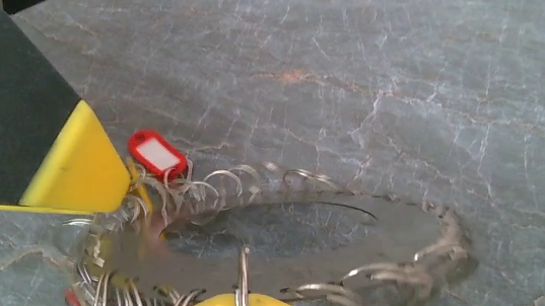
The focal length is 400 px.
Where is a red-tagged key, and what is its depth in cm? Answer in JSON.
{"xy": [148, 148], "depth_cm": 24.3}
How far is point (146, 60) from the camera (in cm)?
29.8
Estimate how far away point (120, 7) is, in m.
0.335
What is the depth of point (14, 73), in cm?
11.0
